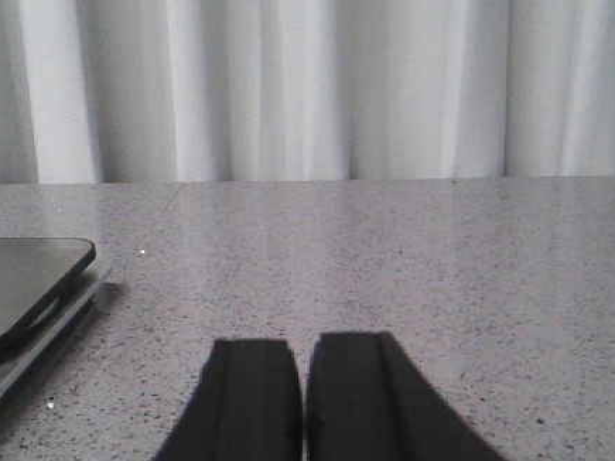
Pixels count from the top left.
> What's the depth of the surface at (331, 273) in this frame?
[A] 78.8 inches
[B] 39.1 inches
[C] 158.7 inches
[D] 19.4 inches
D
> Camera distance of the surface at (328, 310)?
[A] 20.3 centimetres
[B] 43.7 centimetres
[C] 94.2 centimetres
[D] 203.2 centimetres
B
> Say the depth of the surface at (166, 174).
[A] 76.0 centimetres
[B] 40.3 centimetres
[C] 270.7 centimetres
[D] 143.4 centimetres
A
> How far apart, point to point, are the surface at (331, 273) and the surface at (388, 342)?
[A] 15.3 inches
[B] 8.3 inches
A
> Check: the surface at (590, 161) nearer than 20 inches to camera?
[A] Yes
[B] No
B
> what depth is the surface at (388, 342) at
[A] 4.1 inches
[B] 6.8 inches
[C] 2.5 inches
A
